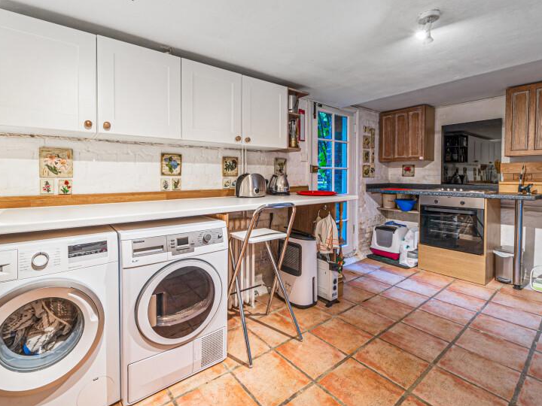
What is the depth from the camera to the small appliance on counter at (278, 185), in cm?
285.4
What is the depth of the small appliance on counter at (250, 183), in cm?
256.1
